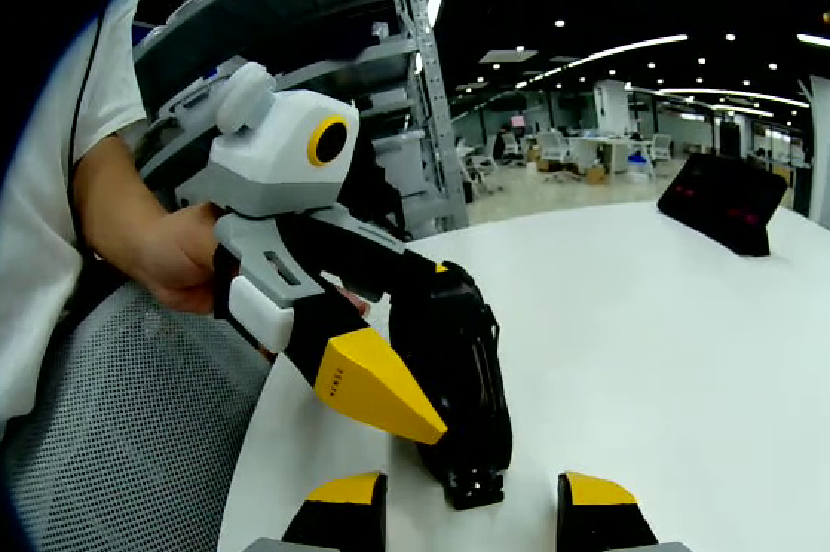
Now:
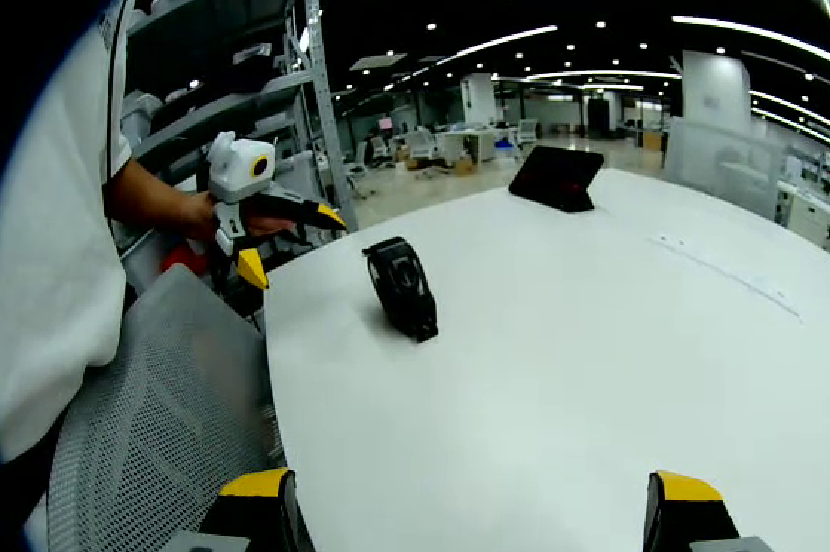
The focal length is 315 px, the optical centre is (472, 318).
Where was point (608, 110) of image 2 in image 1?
[739, 135]
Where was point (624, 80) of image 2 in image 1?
[754, 104]
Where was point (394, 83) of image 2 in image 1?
[526, 81]
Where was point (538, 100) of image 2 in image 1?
[670, 116]
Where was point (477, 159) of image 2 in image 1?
[609, 169]
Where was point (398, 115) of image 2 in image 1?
[531, 114]
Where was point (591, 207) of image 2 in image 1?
[766, 252]
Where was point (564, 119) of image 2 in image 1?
[696, 140]
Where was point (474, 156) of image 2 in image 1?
[606, 166]
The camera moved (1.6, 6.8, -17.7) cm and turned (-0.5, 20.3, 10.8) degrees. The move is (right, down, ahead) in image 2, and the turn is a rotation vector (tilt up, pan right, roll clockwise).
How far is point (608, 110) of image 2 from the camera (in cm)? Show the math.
Same point in image 1: (739, 135)
Lens distortion: too large to triangulate
Depth: about 447.5 cm
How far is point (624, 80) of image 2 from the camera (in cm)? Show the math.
Same point in image 1: (754, 104)
Lens distortion: too large to triangulate
Depth: about 413.9 cm
